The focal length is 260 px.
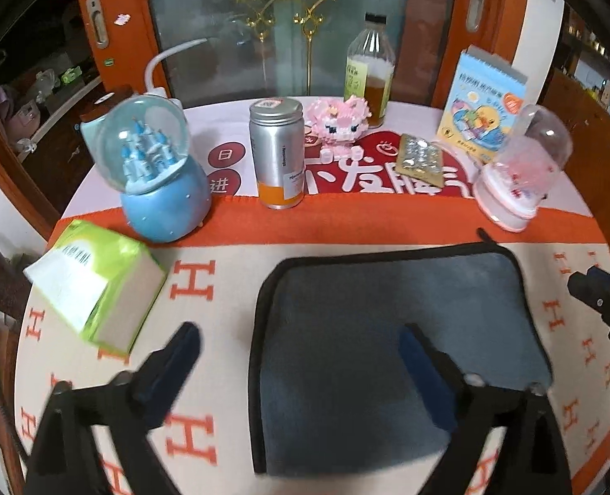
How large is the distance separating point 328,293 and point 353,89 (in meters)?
0.31

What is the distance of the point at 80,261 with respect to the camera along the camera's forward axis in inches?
6.46

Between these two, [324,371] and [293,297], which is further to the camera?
[293,297]

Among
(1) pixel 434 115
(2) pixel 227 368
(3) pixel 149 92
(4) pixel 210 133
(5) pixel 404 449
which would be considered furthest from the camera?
(1) pixel 434 115

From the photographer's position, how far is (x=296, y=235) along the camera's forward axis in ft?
0.86

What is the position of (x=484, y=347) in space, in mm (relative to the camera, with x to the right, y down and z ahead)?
(168, 91, 181)

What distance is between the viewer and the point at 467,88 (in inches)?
11.50

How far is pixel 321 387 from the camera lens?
17.2 centimetres

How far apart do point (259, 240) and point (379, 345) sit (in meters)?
0.15

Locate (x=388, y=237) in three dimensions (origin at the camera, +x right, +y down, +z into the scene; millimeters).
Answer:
(89, -10, 263)

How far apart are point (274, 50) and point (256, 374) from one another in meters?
0.56

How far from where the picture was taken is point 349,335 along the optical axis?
195 mm

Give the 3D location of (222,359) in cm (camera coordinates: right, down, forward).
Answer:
(-6.9, 9.4, 19.1)

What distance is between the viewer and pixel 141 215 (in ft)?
0.70

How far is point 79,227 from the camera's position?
7.42 inches

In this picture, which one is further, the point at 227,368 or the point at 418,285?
the point at 418,285

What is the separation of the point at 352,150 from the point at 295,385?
288mm

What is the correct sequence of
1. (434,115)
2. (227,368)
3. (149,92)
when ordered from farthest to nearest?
(434,115)
(149,92)
(227,368)

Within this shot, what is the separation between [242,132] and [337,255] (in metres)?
0.27

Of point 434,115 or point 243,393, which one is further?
point 434,115

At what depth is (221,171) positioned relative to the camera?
323 millimetres

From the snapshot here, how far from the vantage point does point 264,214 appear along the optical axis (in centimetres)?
27.8

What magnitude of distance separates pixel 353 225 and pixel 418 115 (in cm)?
35.1
